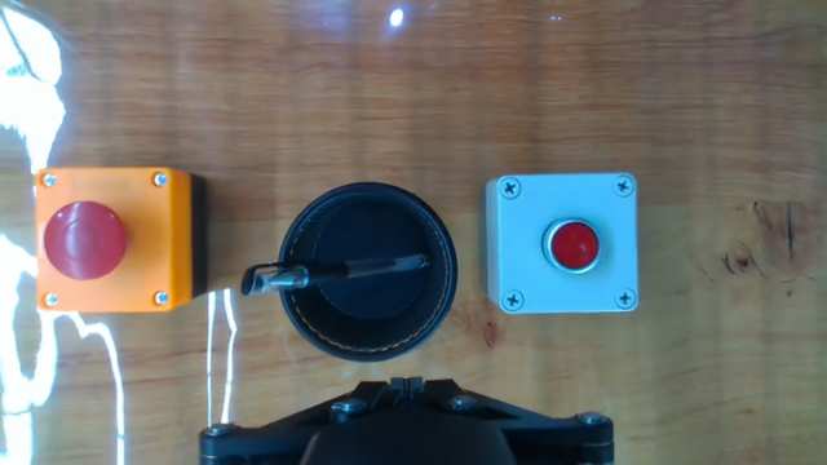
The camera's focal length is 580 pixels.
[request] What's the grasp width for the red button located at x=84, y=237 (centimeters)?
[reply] The true width of the red button located at x=84, y=237 is 3.8 cm.
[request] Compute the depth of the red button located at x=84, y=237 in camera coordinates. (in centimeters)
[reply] The red button located at x=84, y=237 sits 28.9 cm from the camera.
